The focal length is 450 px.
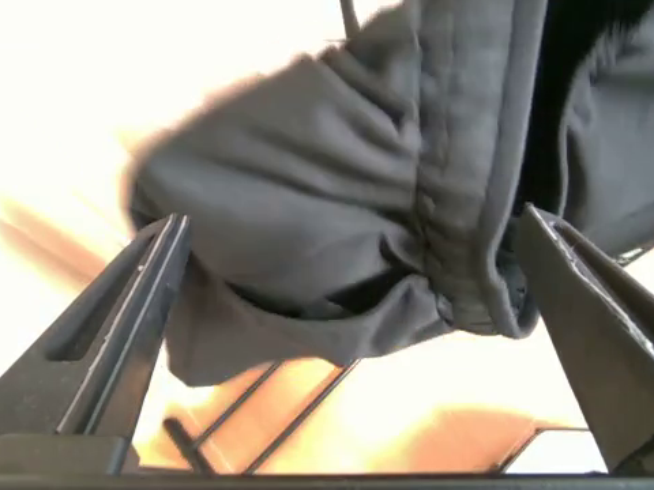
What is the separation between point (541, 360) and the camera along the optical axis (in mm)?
1208

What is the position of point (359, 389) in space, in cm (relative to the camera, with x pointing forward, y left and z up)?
(126.6, -9.1, -41.3)

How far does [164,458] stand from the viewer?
4.177 ft

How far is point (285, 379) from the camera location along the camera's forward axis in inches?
51.86

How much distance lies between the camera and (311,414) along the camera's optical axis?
1257 mm

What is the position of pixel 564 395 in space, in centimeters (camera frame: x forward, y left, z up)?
(115.3, -61.6, -39.0)

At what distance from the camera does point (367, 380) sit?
1.27m

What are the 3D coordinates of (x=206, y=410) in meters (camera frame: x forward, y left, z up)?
(1.323, 0.362, -0.497)

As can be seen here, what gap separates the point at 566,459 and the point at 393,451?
43.8 centimetres

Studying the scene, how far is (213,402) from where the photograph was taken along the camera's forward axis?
1.33m

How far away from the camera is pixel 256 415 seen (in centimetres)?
128.5

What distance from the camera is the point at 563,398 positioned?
114.7 cm

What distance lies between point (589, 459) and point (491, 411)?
0.32m

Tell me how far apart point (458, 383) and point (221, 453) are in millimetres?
697

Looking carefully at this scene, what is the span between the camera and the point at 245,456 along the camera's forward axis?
48.80 inches
